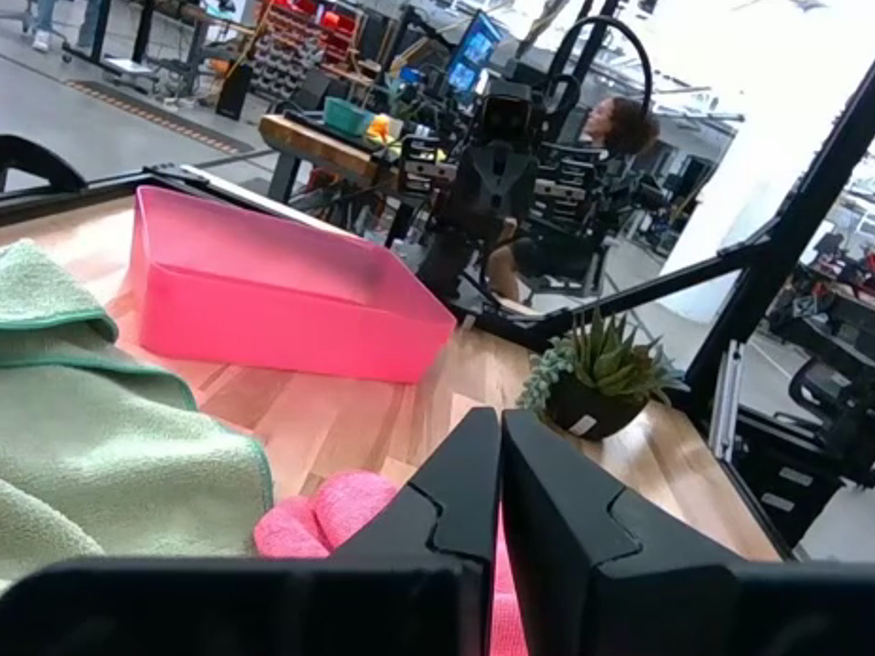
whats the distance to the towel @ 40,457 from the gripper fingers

approximately 26 centimeters

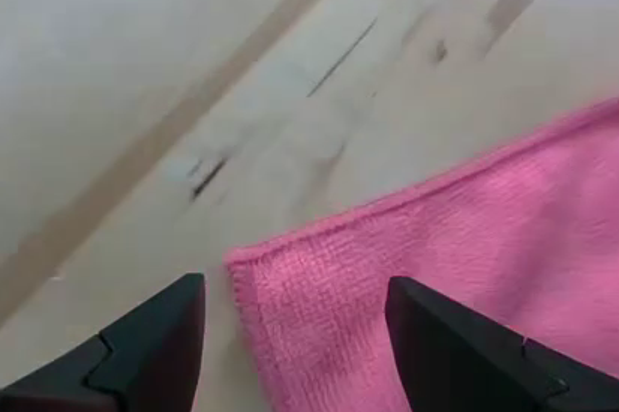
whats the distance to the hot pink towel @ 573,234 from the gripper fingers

approximately 8 centimeters

